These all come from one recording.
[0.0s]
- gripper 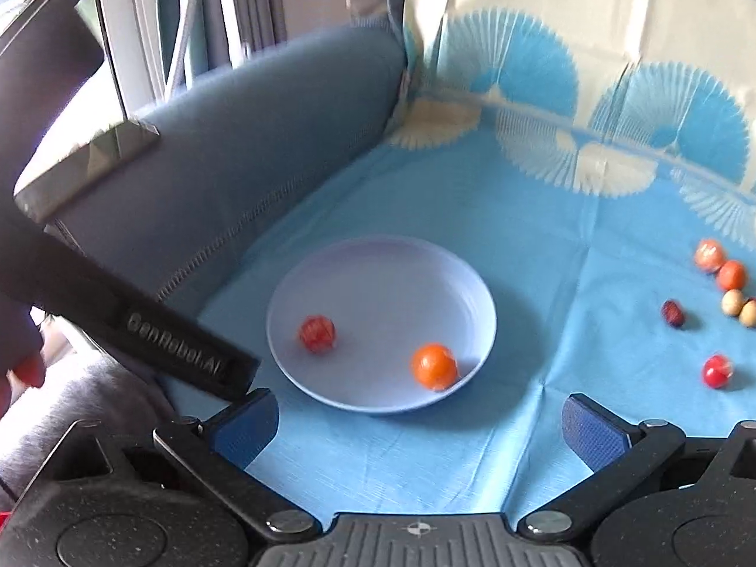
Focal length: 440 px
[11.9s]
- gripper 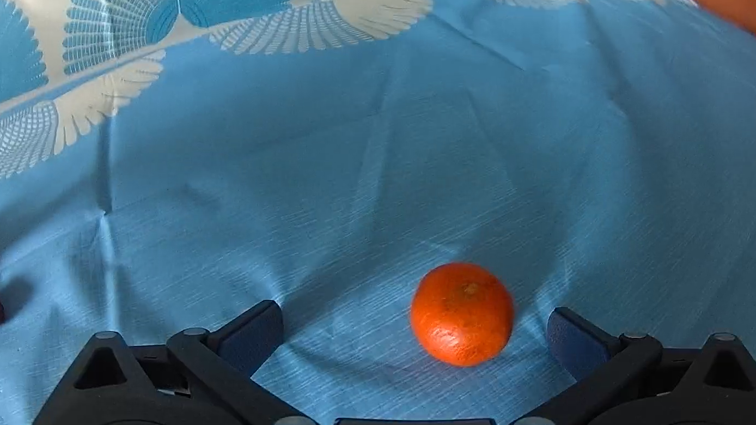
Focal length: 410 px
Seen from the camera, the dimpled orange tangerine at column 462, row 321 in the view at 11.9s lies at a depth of 0.12 m.
